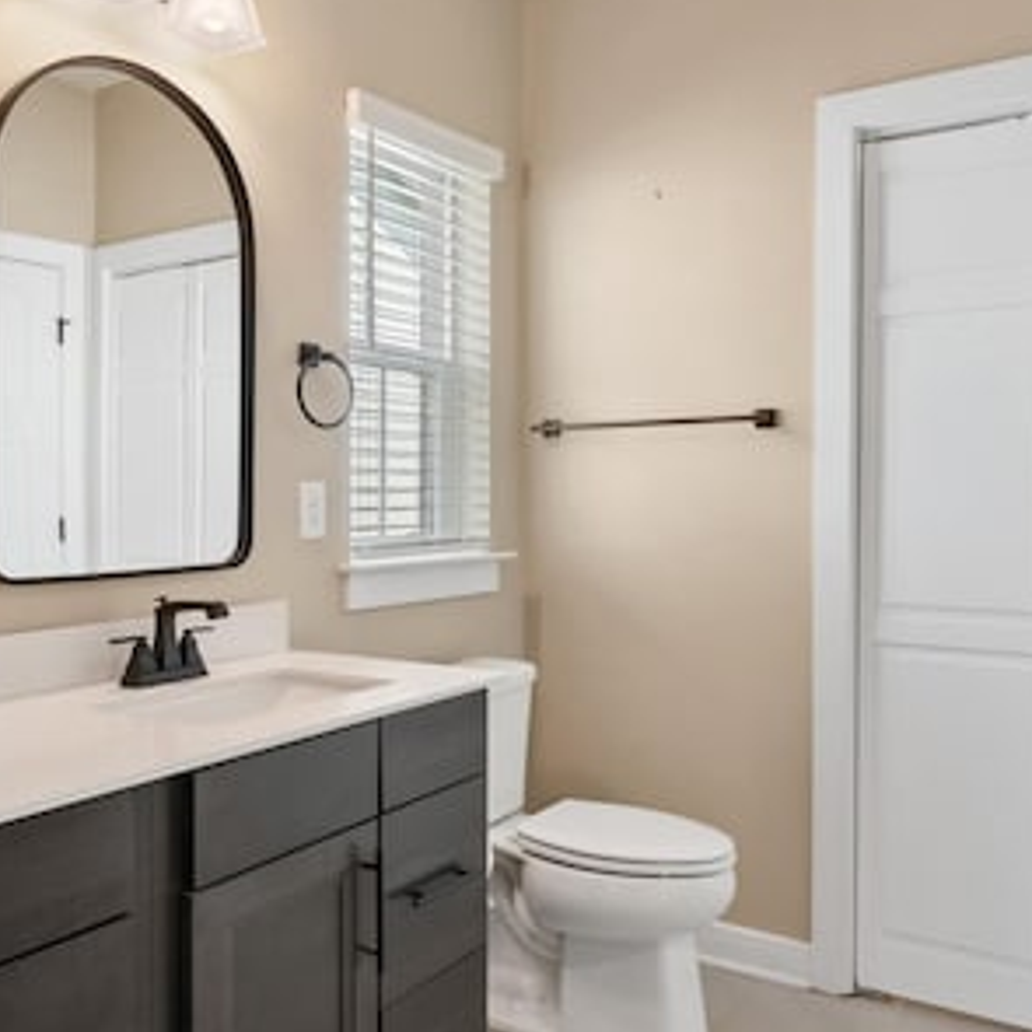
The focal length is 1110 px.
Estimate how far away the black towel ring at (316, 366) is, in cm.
238.1
